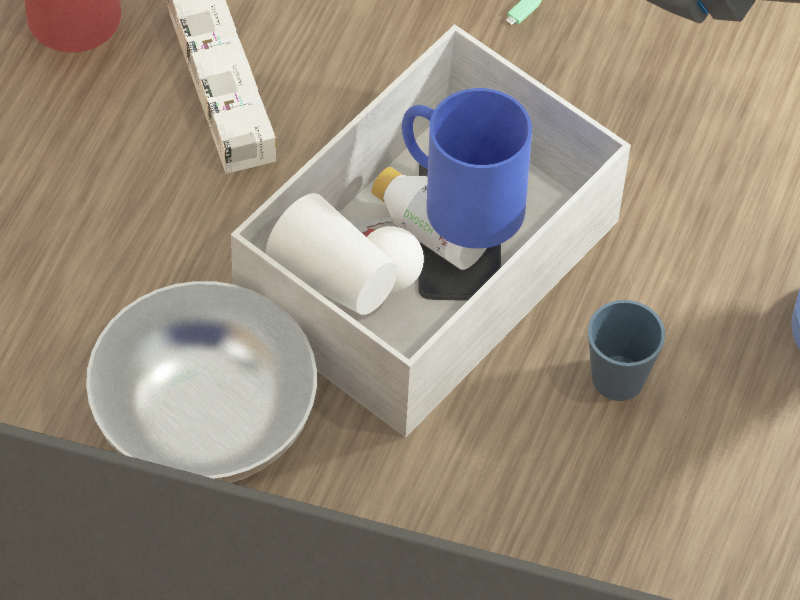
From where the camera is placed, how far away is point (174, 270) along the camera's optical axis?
2.664m

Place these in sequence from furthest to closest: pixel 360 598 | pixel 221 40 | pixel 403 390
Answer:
pixel 221 40 → pixel 403 390 → pixel 360 598

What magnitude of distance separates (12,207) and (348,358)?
36.5cm

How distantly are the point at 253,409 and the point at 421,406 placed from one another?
0.147 metres

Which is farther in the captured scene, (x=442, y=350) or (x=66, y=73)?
(x=66, y=73)

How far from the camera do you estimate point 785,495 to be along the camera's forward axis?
2.560 metres

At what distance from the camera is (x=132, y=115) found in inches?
108.40

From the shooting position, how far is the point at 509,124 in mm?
2583

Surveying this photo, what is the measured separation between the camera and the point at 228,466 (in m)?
2.548

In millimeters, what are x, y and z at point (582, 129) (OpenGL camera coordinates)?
(161, 151, -2632)

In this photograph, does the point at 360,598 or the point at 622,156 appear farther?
the point at 622,156

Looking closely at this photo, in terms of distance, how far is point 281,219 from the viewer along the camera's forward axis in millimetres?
2532

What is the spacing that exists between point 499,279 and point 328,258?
0.147 m

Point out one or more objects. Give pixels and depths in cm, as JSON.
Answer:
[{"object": "bowl", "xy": [202, 380], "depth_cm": 260.0}]

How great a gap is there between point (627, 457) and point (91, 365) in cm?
46.8

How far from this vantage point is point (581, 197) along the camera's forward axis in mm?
2580

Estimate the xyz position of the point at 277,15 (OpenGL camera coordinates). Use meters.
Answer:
(-0.116, 0.269, -2.820)

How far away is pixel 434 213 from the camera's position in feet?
8.527
